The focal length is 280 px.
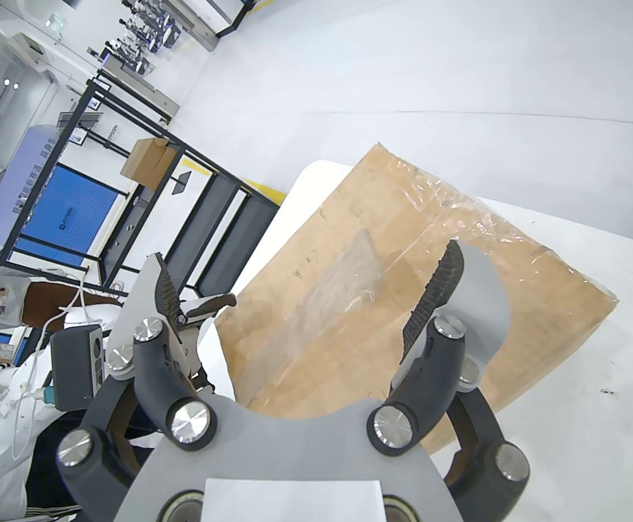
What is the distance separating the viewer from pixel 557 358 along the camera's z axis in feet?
0.55

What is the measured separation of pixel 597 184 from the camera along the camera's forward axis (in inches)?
29.38

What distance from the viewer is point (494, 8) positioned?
111.0 cm

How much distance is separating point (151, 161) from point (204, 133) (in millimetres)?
1873

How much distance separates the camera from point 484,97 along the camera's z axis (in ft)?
3.38

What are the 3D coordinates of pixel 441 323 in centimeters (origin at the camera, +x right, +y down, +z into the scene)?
(3.5, 1.8, 8.0)

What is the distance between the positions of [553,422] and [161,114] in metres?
4.33

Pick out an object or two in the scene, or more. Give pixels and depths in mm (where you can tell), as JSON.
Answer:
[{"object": "tape", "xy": [346, 279], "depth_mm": 265}, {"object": "black metal rack", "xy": [121, 213]}, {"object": "box", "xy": [409, 265], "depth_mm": 225}]

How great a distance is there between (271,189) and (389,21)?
128.9 centimetres

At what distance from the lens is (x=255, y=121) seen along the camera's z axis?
2.11 meters

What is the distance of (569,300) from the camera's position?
163 mm

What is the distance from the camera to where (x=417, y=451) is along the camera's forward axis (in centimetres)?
5.8

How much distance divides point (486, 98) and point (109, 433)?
4.537 feet

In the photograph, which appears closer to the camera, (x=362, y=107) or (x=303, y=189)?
(x=303, y=189)

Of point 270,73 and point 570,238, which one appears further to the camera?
point 270,73

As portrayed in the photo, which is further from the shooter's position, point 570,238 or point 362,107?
point 362,107

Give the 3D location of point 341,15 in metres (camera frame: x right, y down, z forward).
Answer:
(0.189, -1.874, 1.880)

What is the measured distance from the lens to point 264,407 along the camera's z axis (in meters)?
0.27
